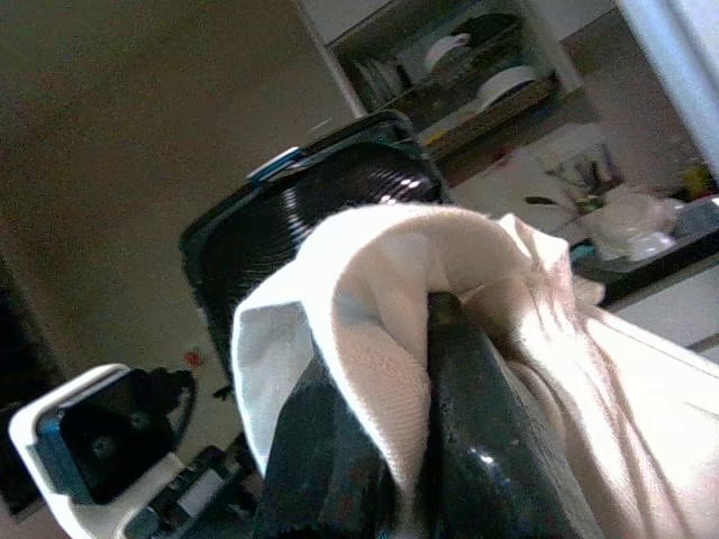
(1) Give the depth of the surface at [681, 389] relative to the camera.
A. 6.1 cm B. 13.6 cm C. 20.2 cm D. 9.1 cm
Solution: D.
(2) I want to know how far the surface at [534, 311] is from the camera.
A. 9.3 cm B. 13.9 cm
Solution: A.
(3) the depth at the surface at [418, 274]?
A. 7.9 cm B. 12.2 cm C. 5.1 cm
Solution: A.
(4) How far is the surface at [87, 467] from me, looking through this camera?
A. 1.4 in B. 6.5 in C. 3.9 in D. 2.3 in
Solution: B.
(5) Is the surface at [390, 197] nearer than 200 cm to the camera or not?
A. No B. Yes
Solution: B.
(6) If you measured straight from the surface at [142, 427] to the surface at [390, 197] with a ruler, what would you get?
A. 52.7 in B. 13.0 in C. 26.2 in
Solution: C.
